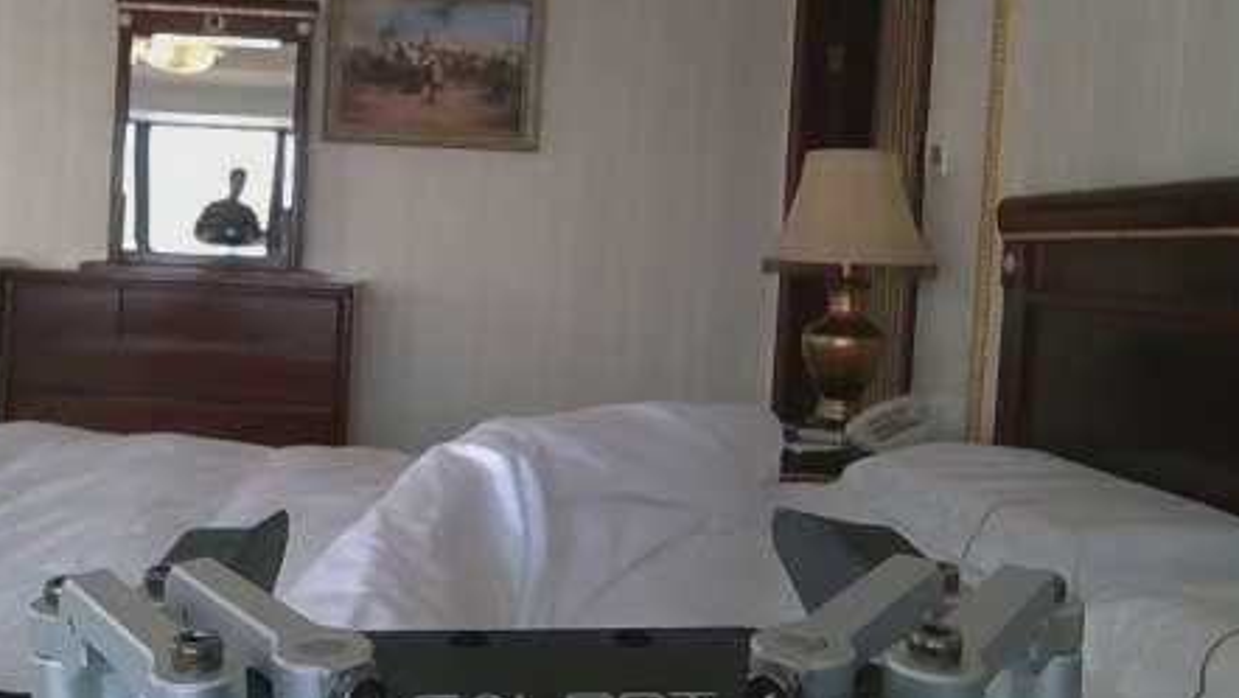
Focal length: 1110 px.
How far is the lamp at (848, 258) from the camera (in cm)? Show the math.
Real size ≈ 55.2 cm
Edges: (816, 153), (879, 359)
Size in pixels = √((879 − 816)² + (359 − 153)²) = 215 px
Depth = focal length × real size ÷ size in pixels = 1110 × 55.2 ÷ 215 = 285.0 cm
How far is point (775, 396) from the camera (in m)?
4.068
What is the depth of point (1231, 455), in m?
1.714
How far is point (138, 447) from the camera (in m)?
1.985
